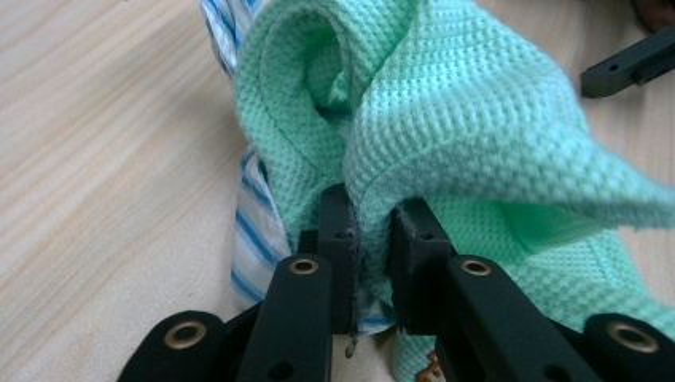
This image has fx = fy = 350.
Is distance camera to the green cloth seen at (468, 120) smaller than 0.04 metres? No.
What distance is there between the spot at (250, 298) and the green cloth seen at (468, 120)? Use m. 0.072
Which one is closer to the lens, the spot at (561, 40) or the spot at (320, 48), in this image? spot at (320, 48)
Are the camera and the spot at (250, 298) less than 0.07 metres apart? No.
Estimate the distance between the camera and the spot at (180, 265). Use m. 0.114
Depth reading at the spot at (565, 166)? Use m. 0.064
